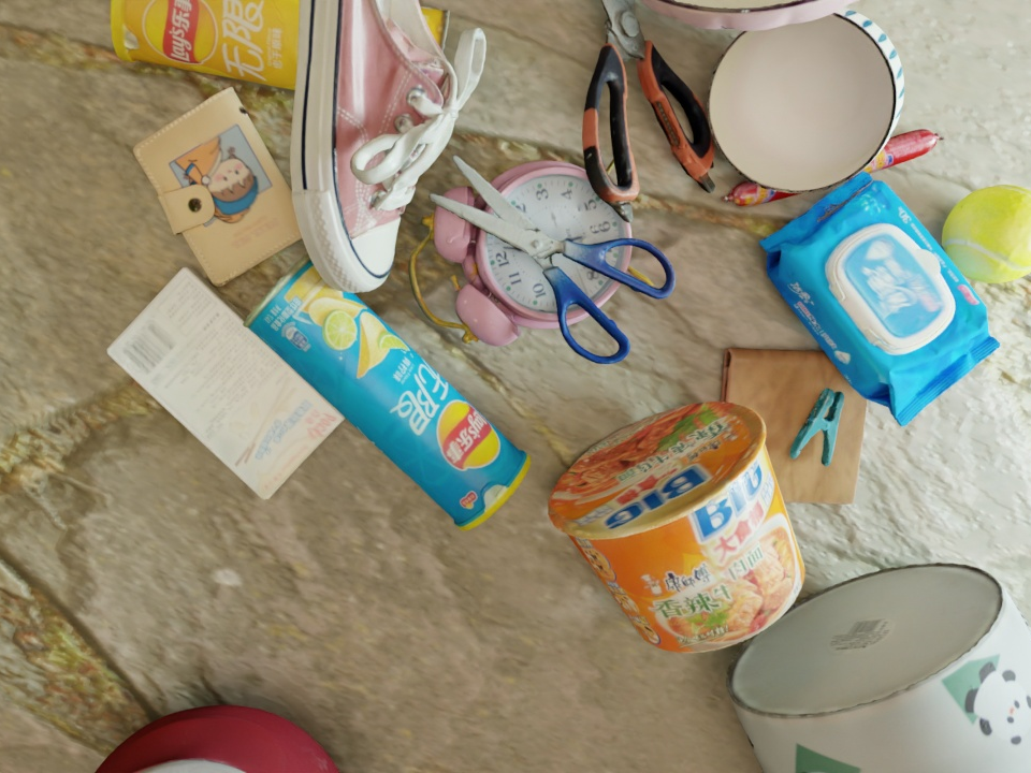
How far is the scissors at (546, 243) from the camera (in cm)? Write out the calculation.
Edge pixels: (440, 255), (664, 255)
Actual size across the line of sight ≈ 14.5 cm
Size in the image = 664 - 440 = 224 px
Focal length ≈ 990 px
Depth = focal length × actual size / size in the image = 990 × 14.5 / 224 = 64.1 cm
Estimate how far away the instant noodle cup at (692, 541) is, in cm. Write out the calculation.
Edge pixels: (641, 420), (712, 651)
Actual size across the line of sight ≈ 16.2 cm
Size in the image = √((712 - 641)² + (651 - 420)²) = 242 px
Depth = focal length × actual size / size in the image = 990 × 16.2 / 242 = 66.3 cm
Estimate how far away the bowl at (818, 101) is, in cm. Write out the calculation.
Edge pixels: (709, 101), (902, 101)
Actual size across the line of sight ≈ 12.6 cm
Size in the image = 902 - 709 = 193 px
Depth = focal length × actual size / size in the image = 990 × 12.6 / 193 = 64.6 cm
